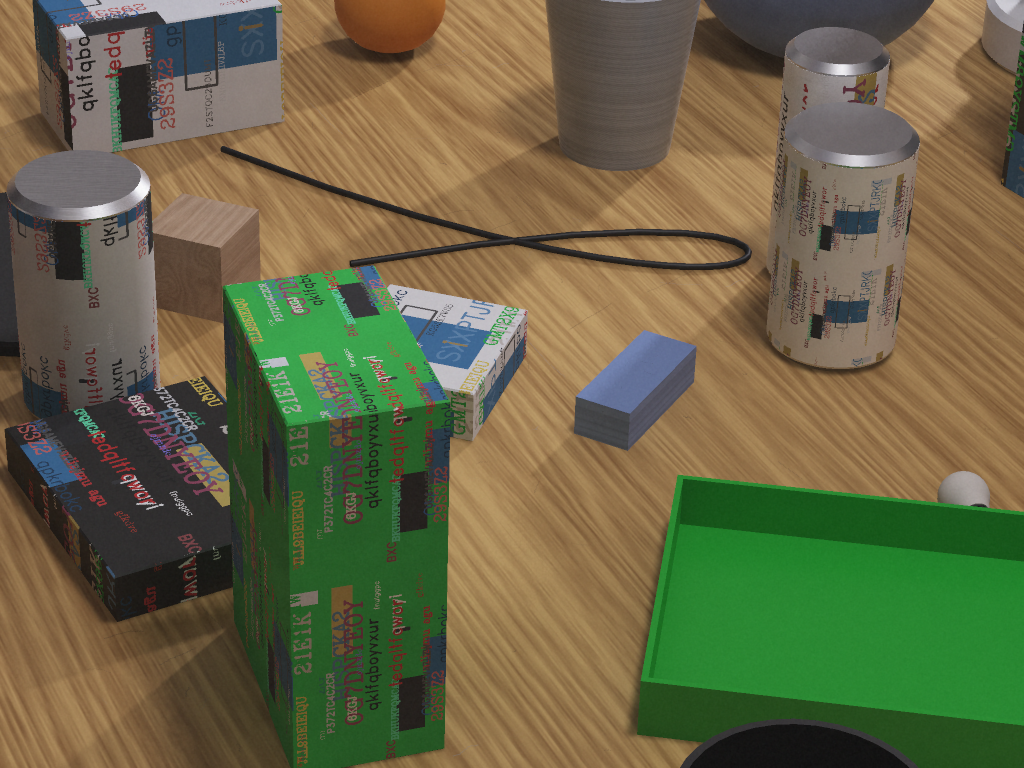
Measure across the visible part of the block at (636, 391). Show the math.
Physical size ≈ 3.5 cm
Opposite edges: (609, 364), (660, 415)
Apparent size = sqrt((660 - 609)^2 + (415 - 364)^2) = 72 px
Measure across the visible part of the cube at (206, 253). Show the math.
Physical size ≈ 6.4 cm
Opposite edges: (205, 198), (208, 319)
Apparent size = sqrt((208 - 205)^2 + (319 - 198)^2) = 121 px
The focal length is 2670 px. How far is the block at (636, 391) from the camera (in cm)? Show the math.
Distance from the camera = focal length * physical size / apparent size = 2670 * 3.5 / 72 = 129.8 cm
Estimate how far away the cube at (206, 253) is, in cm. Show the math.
Distance from the camera = focal length * physical size / apparent size = 2670 * 6.4 / 121 = 141.2 cm
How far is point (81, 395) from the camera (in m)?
1.263
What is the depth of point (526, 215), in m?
1.476
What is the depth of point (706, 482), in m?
1.209
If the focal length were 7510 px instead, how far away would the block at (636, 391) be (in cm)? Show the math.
Distance from the camera = focal length * physical size / apparent size = 7510 * 3.5 / 72 = 365.1 cm
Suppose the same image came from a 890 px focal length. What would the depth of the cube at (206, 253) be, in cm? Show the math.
Distance from the camera = focal length * physical size / apparent size = 890 * 6.4 / 121 = 47.1 cm
